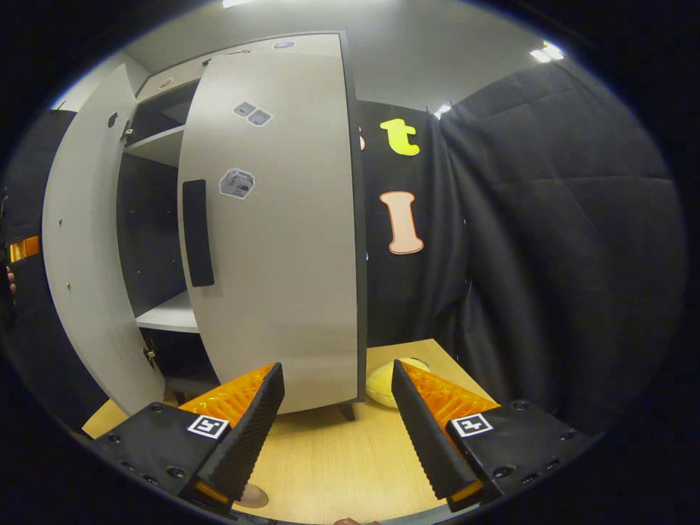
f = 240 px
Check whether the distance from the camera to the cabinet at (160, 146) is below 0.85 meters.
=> Yep.
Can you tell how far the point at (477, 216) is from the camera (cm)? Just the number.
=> 93.1
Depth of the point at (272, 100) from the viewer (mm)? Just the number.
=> 270
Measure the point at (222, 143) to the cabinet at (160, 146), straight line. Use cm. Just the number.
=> 28.8
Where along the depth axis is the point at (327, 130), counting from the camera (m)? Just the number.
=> 0.308
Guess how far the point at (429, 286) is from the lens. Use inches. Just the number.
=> 40.5
